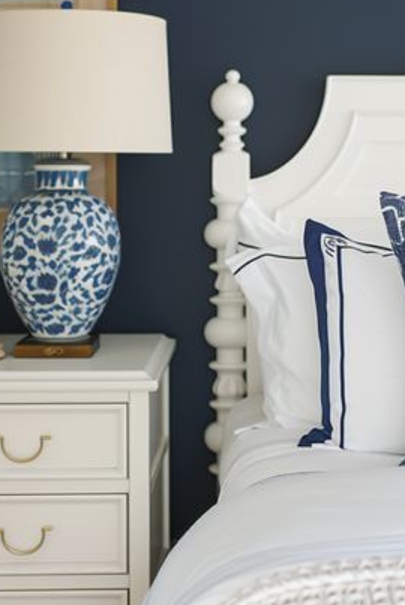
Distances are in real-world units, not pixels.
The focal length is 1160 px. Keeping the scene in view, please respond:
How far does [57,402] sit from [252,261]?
0.49 m

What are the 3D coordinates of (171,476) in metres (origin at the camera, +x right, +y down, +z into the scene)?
(-0.07, 0.43, 2.88)

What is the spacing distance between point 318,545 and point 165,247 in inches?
54.7

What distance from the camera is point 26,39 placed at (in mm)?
2313

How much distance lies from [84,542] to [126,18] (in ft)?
3.46

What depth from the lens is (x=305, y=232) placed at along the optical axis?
7.57ft

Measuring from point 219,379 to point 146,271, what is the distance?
12.9 inches

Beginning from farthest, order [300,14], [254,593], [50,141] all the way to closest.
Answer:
[300,14]
[50,141]
[254,593]

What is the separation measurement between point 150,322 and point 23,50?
80 cm

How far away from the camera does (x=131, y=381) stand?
2.30 meters

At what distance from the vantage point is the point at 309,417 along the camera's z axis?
231 cm

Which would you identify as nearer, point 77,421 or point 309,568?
point 309,568

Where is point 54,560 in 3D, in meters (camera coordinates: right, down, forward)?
(-0.29, 0.51, 2.34)

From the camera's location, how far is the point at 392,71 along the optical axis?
2.73 m

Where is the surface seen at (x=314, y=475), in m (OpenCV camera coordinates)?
(0.18, 0.28, 1.92)

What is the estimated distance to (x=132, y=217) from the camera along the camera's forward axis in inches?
111

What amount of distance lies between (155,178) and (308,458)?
97cm

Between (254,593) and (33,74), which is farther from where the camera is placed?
(33,74)

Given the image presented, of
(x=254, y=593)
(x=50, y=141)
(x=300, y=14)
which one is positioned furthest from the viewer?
(x=300, y=14)

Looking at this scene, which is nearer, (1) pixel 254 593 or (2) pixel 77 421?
(1) pixel 254 593

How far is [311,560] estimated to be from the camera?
1486mm

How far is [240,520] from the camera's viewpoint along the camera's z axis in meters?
1.71

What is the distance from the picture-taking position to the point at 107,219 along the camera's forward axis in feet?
8.15
